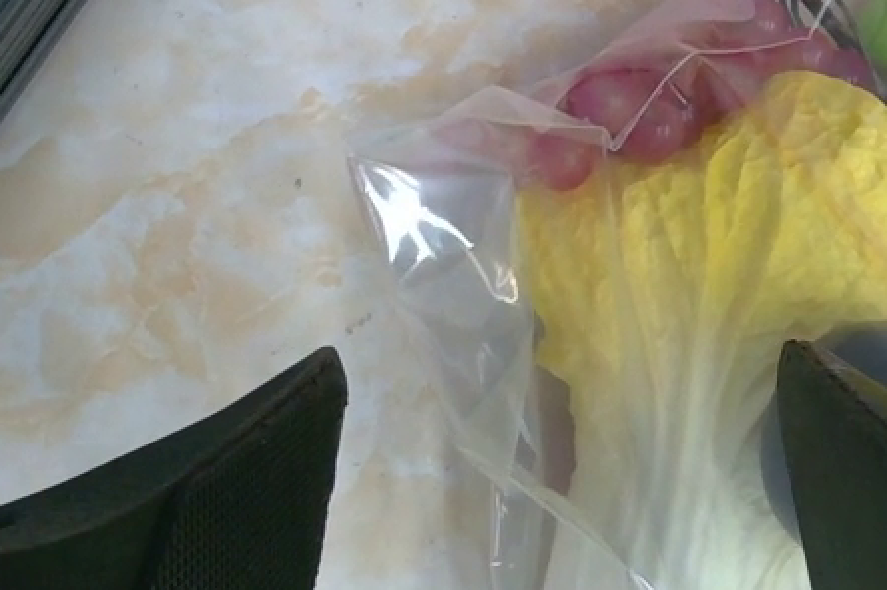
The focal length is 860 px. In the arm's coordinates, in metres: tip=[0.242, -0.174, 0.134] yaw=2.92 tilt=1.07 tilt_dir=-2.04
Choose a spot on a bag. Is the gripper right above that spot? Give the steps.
Bag: pixel (842, 162)
Spot straight below the gripper: (398, 368)
Offset right in the image ≈ 0.089 m
Offset up in the image ≈ 0.052 m
Image right, in the arm's axes = (cos(yaw), sin(yaw)) = (cos(2.92), sin(2.92)) = (-0.976, 0.220)
Image up, in the arm's axes = (-sin(yaw), cos(yaw)) = (-0.220, -0.976)
Move = offset right · image right + offset up · image up = 0.089 · (-0.976, 0.220) + 0.052 · (-0.220, -0.976) = (-0.098, -0.031) m
Target = tip + move = (0.242, -0.174) + (-0.098, -0.031) = (0.144, -0.205) m
Length of the move = √((-0.098)² + (-0.031)²) = 0.103 m
Lined up (within 0.02 m)? 0.103 ≥ 0.02, so no
